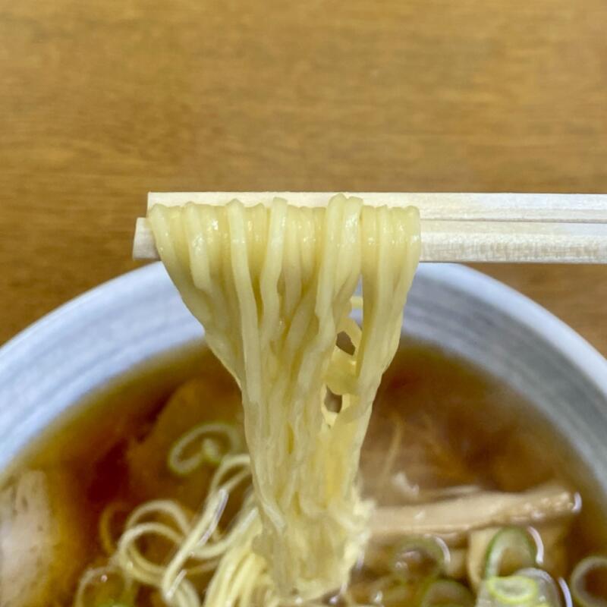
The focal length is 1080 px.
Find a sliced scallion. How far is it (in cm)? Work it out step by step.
Position in the image: (419, 558)
Edges: (390, 567), (448, 550)
Size in the image = sqrt((448 - 390)^2 + (567 - 550)^2) = 60 px
Real size ≈ 1.5 cm
Depth = focal length * real size / size in the image = 1080 * 1.5 / 60 = 27.0 cm
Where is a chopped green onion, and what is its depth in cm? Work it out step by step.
Position in the image: (204, 448)
Edges: (167, 464), (237, 430)
Size in the image = sqrt((237 - 167)^2 + (464 - 430)^2) = 78 px
Real size ≈ 2.0 cm
Depth = focal length * real size / size in the image = 1080 * 2.0 / 78 = 27.7 cm
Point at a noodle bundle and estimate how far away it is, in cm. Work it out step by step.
Position in the image: (297, 356)
Edges: (282, 201), (322, 592)
Size in the image = sqrt((322 - 282)^2 + (592 - 201)^2) = 393 px
Real size ≈ 7.4 cm
Depth = focal length * real size / size in the image = 1080 * 7.4 / 393 = 20.3 cm
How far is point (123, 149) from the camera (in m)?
0.301
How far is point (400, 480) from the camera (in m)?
0.277
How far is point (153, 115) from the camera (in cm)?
30.7
